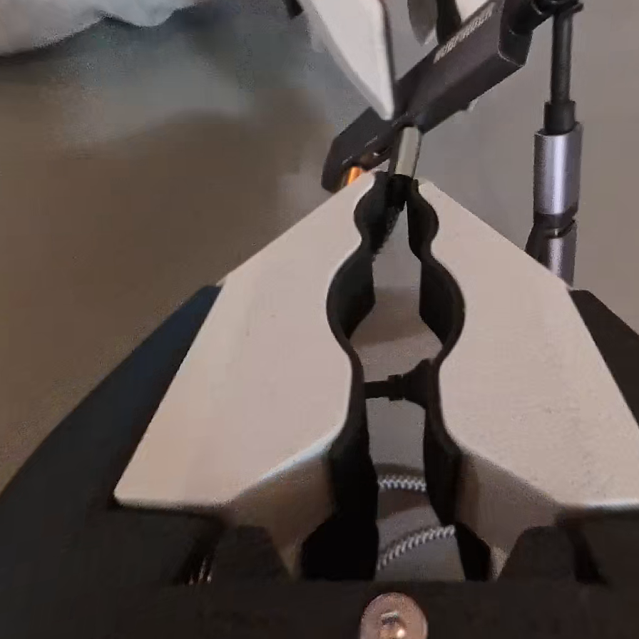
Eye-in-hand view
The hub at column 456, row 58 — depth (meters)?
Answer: It's 0.127 meters away.
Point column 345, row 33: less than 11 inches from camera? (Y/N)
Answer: Y
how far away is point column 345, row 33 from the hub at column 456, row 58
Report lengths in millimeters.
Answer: Looks like 35 millimeters.
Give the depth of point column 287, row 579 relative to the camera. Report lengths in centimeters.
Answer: Depth: 6.3 centimeters.
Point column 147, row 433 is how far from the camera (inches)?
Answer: Close to 3.1 inches.
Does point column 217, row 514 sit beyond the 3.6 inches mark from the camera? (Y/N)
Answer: N
